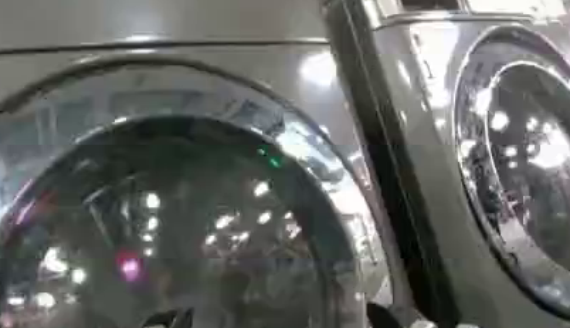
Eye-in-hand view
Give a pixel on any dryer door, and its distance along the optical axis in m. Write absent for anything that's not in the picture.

(149, 253), 0.517 m

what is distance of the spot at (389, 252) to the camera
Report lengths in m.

0.643

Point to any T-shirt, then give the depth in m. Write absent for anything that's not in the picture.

absent

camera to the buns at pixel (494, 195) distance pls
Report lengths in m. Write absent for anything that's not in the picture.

absent

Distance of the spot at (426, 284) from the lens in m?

0.791

